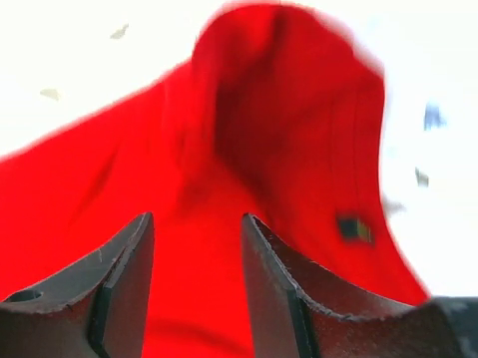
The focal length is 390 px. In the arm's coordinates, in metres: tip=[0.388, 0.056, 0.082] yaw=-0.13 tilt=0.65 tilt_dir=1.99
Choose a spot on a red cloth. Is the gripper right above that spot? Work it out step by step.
Red cloth: pixel (263, 125)
Going straight down, the gripper lands at: (243, 173)
Gap right in the picture ≈ 0.011 m
Gap up in the picture ≈ 0.027 m
Picture right, in the arm's axes = (cos(yaw), sin(yaw)) = (cos(-0.13), sin(-0.13)) = (0.992, -0.130)
Picture up, in the arm's axes = (-sin(yaw), cos(yaw)) = (0.130, 0.992)
Move = gap right × picture right + gap up × picture up = 0.011 × (0.992, -0.130) + 0.027 × (0.130, 0.992) = (0.014, 0.025) m
Target = tip + move = (0.388, 0.056) + (0.014, 0.025) = (0.402, 0.081) m
Length of the move = √(0.014² + 0.025²) = 0.029 m
Lined up (within 0.02 m)? 0.029 ≥ 0.02, so no
